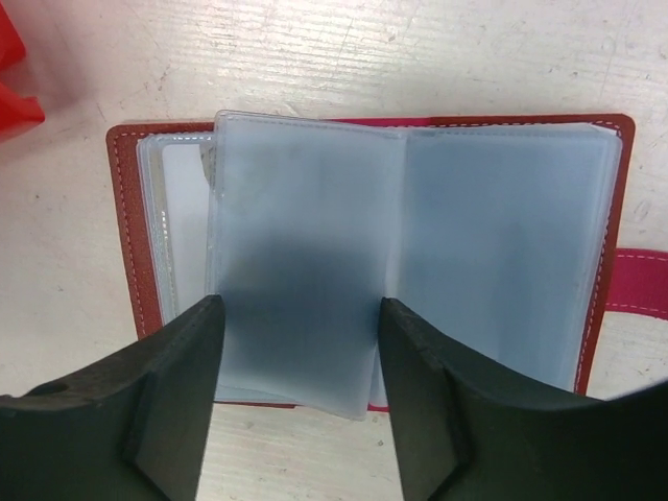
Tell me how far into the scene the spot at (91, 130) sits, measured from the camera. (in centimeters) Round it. Approx. 15 cm.
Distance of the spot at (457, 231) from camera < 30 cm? Yep.
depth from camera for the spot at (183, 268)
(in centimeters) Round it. Approx. 16 cm.
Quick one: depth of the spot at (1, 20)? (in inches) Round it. Approx. 5 in.
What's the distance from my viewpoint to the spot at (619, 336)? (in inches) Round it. Approx. 6 in.
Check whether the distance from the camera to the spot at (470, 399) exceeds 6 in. Nope.
